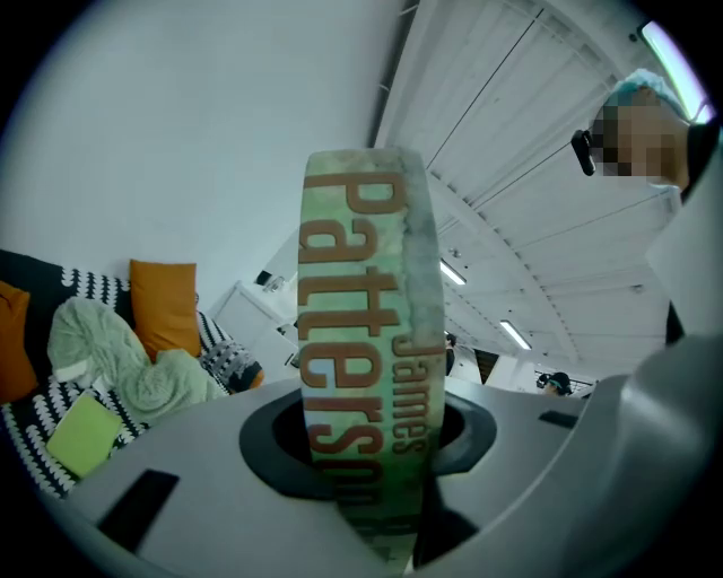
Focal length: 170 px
<question>Does the surface at 284,211 lie beyond 0.9m of the camera?</question>
<answer>Yes</answer>
<question>Give me the direct distance from the surface at 480,317 to the surface at 468,288.</question>
<answer>1.22m</answer>
<question>how far between the surface at 452,193 and the surface at 334,257</question>
<answer>2.14m</answer>
<question>How far back from the lens is the surface at 468,288?</question>
<answer>3.16m</answer>
<question>what's the gap in depth from the surface at 334,257 to the surface at 444,251</question>
<answer>2.62m</answer>
<question>Estimate the distance that separates the surface at 444,251 and the surface at 284,211.</question>
<answer>2.47m</answer>
<question>Depth reading at the surface at 480,317?</question>
<answer>3.74m</answer>
<question>the depth at the surface at 445,202?</question>
<answer>1.64m</answer>
